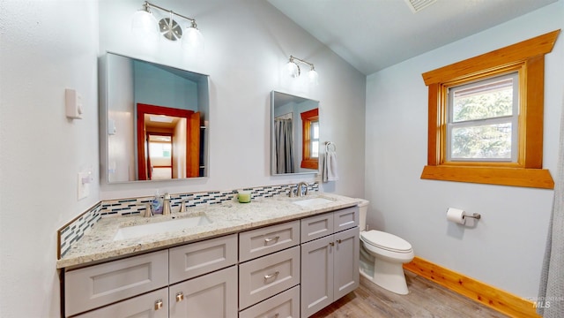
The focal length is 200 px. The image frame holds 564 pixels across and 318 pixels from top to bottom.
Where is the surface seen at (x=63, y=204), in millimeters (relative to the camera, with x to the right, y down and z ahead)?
(-876, 182, 812)

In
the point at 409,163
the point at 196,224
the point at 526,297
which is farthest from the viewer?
the point at 409,163

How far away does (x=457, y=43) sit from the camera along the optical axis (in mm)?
1977

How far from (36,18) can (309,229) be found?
1.61 metres

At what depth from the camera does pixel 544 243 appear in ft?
5.08

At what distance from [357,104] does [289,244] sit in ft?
6.85

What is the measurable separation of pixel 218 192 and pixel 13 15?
1.31 metres

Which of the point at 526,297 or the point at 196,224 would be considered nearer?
the point at 196,224

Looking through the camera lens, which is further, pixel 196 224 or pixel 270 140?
pixel 270 140

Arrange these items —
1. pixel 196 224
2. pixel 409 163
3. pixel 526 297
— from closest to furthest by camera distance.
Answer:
1. pixel 196 224
2. pixel 526 297
3. pixel 409 163

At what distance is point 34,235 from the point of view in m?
0.62

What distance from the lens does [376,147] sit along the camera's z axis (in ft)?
8.74

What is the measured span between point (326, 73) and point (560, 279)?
93.9 inches

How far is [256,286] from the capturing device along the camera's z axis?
1241 millimetres

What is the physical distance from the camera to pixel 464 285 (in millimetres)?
1905

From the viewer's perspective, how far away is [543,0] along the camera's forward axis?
1.49 m

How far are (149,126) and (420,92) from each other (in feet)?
8.66

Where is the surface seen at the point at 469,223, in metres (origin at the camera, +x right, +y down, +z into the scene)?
(1.75, 0.60, 1.89)

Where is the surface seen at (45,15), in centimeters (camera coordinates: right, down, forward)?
(-80, -49, 69)

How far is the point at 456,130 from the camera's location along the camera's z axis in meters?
2.10

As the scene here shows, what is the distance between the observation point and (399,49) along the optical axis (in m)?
2.18

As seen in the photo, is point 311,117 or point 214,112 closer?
point 214,112

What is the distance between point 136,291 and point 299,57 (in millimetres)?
2248
